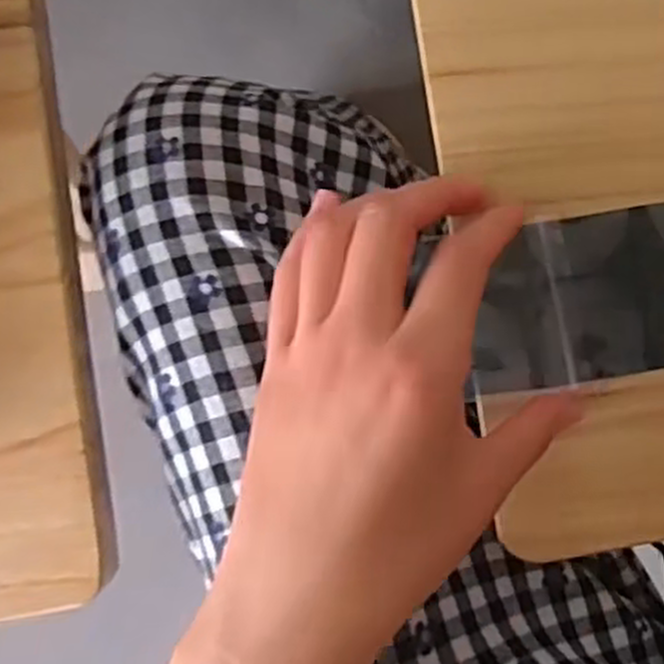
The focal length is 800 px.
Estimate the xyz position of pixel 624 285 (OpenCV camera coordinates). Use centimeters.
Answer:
(11.1, -1.7, 28.7)

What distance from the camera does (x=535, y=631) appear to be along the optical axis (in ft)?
1.06

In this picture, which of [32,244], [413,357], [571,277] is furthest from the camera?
[32,244]

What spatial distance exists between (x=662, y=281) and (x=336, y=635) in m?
0.16

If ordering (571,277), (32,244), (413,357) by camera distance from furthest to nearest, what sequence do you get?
(32,244) > (571,277) > (413,357)

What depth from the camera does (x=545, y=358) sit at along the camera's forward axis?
0.958 ft

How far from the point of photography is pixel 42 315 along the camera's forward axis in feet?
1.06

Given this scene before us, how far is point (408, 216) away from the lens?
25.6cm

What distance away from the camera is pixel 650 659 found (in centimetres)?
33.2

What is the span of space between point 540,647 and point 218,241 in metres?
0.20

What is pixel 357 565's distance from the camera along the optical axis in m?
0.23

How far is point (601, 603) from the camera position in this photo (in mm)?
334

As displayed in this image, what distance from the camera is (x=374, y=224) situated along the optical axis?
0.25 metres

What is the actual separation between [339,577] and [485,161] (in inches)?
5.90

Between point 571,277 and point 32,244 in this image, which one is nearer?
point 571,277

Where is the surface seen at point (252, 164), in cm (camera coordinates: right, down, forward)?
(-2.8, -6.5, 31.4)

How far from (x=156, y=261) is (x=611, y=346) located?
17.0cm

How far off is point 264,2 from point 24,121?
591 mm

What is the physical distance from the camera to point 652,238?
0.28 metres

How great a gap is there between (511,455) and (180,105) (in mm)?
184

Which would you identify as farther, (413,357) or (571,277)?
(571,277)

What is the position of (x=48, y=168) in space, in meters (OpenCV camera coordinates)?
(-0.100, -0.062, 0.319)
